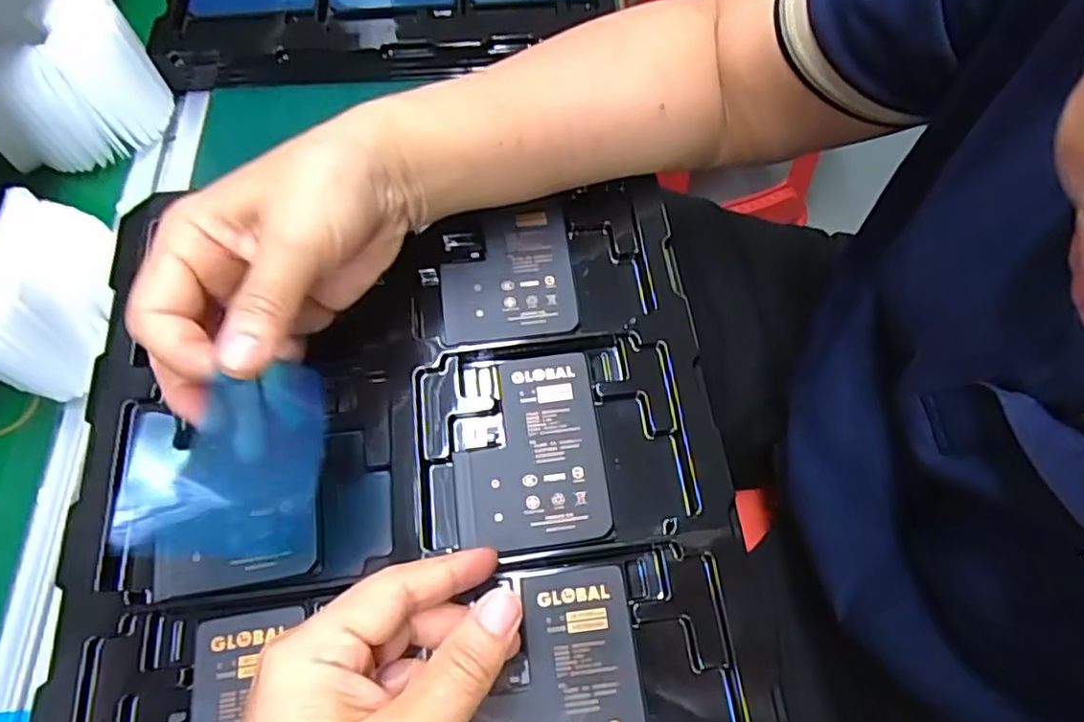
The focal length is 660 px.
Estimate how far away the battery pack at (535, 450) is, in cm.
29.8
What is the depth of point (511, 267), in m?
0.33
